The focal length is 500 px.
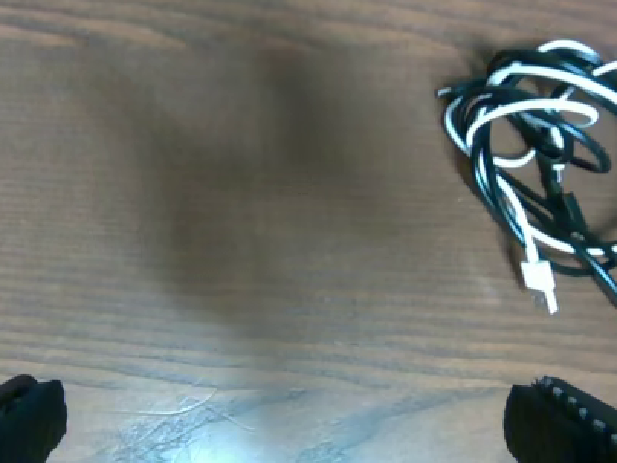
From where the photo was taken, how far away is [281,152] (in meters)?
0.263

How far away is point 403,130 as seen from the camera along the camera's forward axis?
271 mm

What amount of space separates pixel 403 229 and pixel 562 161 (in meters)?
0.085

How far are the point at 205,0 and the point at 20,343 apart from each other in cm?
20.4

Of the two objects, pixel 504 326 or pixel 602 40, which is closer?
pixel 504 326

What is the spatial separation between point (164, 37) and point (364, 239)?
0.505ft

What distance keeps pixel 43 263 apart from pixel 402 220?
184 mm

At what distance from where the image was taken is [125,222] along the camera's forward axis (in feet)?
0.818

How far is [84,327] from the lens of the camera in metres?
0.239

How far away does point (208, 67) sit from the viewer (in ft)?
0.875

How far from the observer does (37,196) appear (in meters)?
0.247

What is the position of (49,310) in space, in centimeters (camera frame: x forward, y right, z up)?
(23.9, -12.8, -3.9)

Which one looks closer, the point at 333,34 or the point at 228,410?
the point at 228,410

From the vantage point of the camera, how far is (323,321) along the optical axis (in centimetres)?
25.1

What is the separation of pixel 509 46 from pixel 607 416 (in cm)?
25.7

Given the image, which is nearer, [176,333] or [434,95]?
[176,333]

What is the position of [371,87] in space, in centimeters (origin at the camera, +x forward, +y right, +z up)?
(27.4, 3.4, 7.9)

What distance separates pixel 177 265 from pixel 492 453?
18.3 cm

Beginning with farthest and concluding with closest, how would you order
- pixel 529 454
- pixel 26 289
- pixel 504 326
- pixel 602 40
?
pixel 602 40 > pixel 504 326 > pixel 26 289 > pixel 529 454

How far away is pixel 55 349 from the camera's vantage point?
0.775 feet

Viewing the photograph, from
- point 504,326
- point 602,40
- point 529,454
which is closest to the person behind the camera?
point 529,454

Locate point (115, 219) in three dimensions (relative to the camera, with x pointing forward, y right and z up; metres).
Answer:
(0.249, -0.099, 0.006)

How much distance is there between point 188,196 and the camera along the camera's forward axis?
0.835ft
